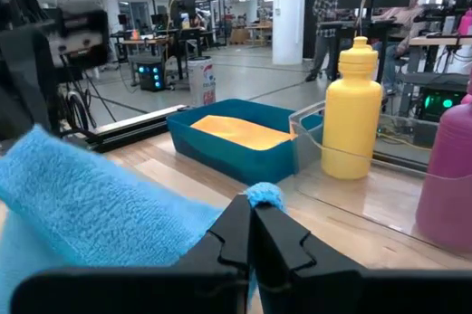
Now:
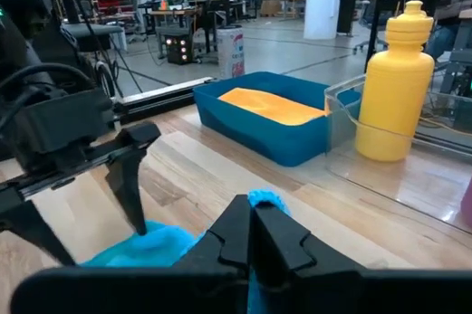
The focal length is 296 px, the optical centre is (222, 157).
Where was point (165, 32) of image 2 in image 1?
[137, 60]
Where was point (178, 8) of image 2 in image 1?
[150, 38]
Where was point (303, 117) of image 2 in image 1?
[271, 141]
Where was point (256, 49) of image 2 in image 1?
[227, 75]
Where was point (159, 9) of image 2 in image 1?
[131, 38]
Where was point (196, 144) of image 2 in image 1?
[171, 171]
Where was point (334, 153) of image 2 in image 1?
[302, 174]
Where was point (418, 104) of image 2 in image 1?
[372, 127]
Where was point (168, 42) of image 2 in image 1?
[141, 69]
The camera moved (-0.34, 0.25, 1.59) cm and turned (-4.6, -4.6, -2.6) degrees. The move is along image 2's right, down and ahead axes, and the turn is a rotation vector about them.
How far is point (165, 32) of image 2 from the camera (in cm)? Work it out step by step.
Same point in image 1: (137, 60)
Lens distortion: small
With the camera's turn undone = (137, 60) rotated by (4.6, 4.6, 2.6) degrees = (165, 32)
Parallax in x = 165 - 165 = 0 px, too small to triangulate
Estimated depth ≈ 454.5 cm
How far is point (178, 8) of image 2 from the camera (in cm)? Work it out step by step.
Same point in image 1: (150, 38)
Lens distortion: small
With the camera's turn undone = (150, 38) rotated by (4.6, 4.6, 2.6) degrees = (179, 9)
Parallax in x = 179 - 178 = 1 px, too small to triangulate
Estimated depth ≈ 464.0 cm
